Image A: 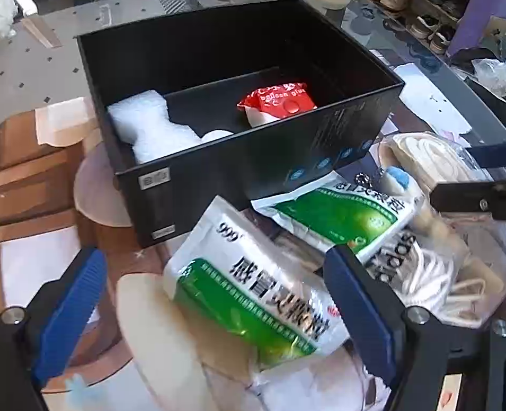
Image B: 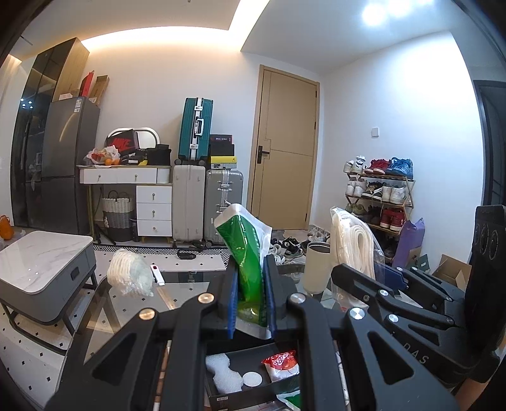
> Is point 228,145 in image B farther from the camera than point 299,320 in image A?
yep
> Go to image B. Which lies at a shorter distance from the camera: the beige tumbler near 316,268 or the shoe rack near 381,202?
beige tumbler
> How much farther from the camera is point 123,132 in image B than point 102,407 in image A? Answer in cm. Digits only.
143.8
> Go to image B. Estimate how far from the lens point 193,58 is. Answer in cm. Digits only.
171.2
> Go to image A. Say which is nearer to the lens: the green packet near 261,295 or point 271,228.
green packet near 261,295
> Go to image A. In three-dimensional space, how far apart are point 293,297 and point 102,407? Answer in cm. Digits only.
11.0
